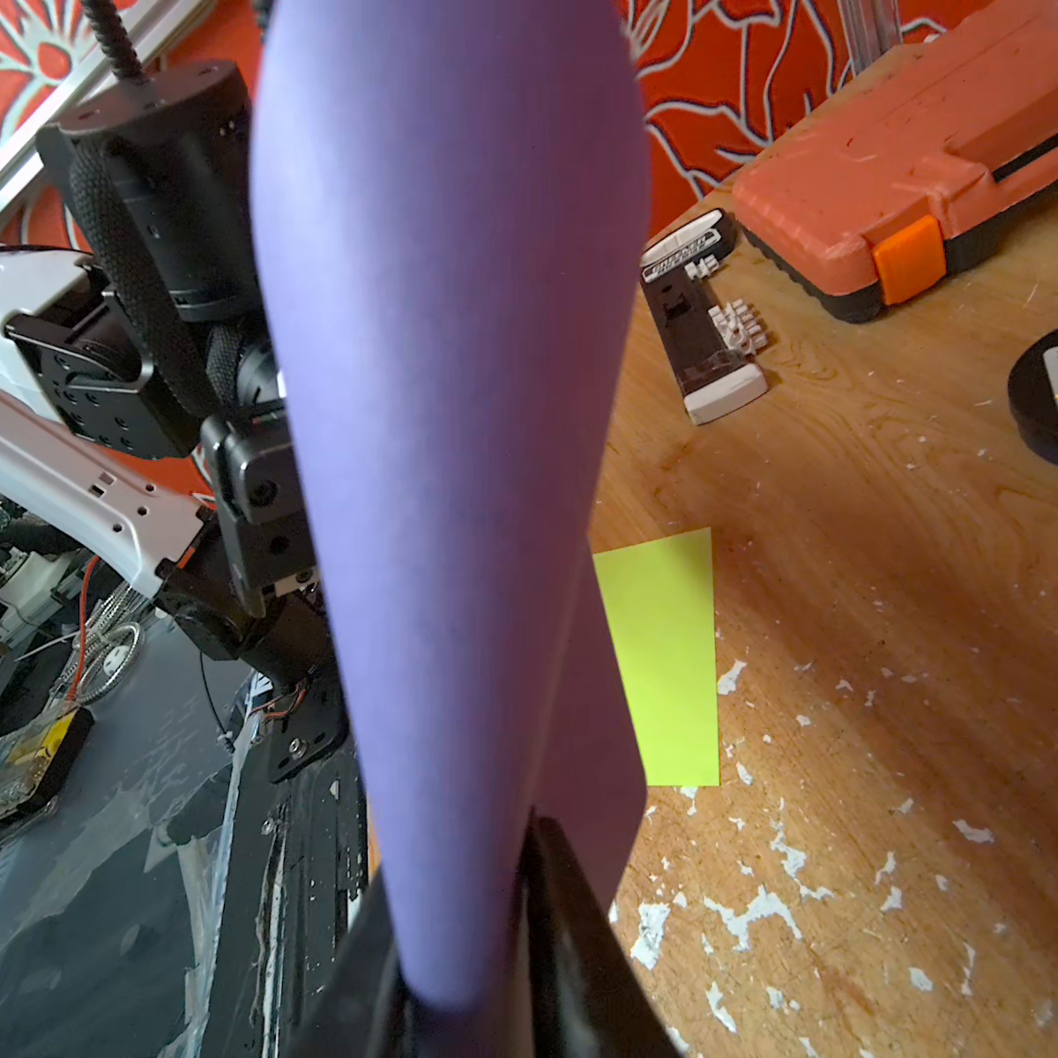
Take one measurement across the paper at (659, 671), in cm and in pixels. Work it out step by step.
Actual span ≈ 14.1 cm
Opposite edges: (652, 541), (666, 786)
Span in pixels = sqrt((666 - 652)^2 + (786 - 541)^2) = 245 px
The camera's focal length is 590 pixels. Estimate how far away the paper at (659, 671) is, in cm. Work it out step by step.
Depth = focal length * actual span / span in pixels = 590 * 14.1 / 245 = 34.0 cm
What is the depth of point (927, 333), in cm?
35.7
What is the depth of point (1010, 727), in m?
0.219
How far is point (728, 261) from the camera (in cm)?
54.2
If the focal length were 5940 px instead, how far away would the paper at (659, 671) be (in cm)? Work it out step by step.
Depth = focal length * actual span / span in pixels = 5940 * 14.1 / 245 = 341.9 cm
